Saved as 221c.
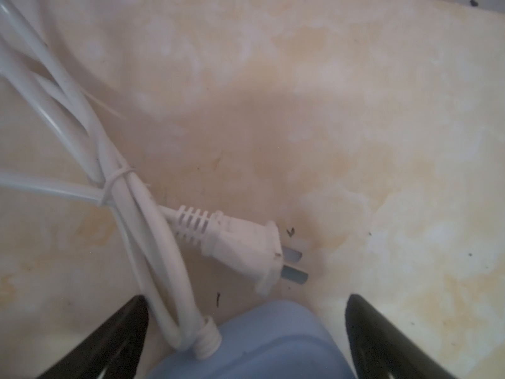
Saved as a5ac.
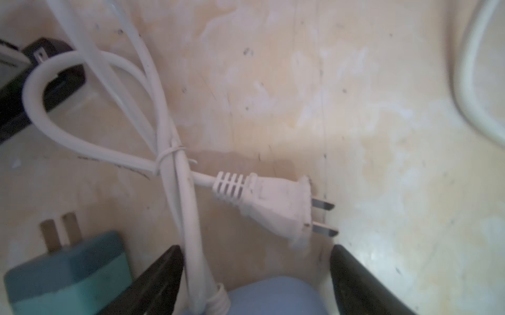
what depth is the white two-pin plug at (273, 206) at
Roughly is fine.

0.08 meters

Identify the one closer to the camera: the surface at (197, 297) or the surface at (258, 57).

The surface at (197, 297)

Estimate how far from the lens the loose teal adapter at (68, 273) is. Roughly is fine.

0.08 meters

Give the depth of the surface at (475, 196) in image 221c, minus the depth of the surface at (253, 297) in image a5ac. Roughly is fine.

0.03 meters

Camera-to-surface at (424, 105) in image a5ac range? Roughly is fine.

0.09 meters

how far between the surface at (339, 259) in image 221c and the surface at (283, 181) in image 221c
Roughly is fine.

0.05 meters

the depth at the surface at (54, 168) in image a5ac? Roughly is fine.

0.11 meters

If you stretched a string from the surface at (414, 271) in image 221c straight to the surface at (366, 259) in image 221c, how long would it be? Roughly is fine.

0.03 meters

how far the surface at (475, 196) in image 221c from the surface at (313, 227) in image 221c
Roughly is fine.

0.09 meters

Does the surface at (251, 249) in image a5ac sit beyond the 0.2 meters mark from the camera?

No

